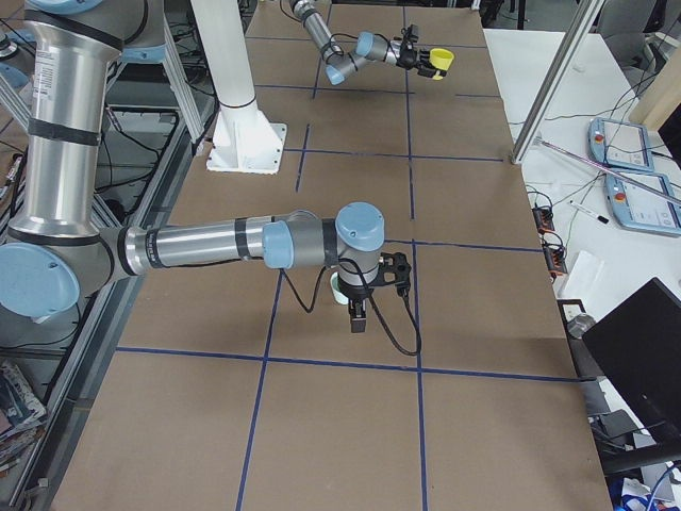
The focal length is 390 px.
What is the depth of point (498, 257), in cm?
121.0
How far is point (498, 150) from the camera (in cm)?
148.3
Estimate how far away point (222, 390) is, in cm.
97.8
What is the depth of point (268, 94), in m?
1.694
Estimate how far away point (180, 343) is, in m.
1.052
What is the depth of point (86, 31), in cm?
51.8
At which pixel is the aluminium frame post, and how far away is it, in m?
(584, 18), 1.016 m
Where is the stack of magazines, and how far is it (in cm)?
(22, 410), 152.9 cm
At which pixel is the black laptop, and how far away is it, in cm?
(638, 342), 82.3 cm
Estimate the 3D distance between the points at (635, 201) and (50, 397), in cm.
245.6
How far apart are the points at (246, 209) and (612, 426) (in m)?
1.213
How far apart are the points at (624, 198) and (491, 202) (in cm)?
53.6
